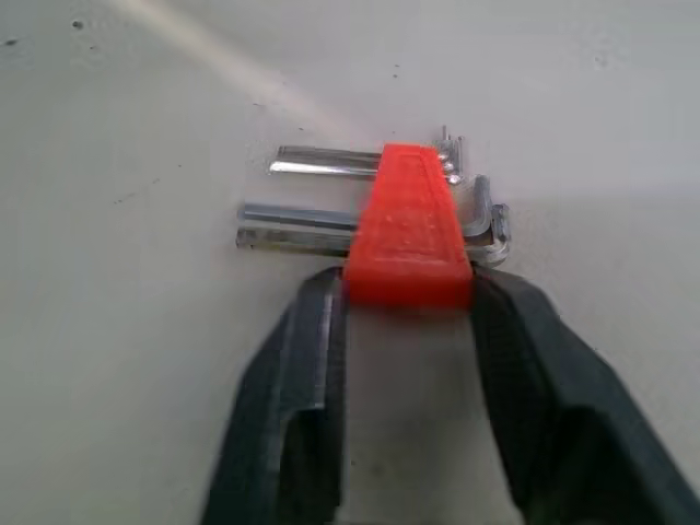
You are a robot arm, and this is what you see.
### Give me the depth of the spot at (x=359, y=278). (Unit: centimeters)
approximately 8.8 centimeters

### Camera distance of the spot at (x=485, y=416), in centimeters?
approximately 8.3 centimeters

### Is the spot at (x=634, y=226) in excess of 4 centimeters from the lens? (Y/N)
Y

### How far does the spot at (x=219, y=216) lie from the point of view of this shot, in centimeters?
approximately 11.0 centimeters

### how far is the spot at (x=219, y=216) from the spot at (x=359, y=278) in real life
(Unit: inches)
approximately 1.7 inches

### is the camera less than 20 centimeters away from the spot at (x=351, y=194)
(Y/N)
Y

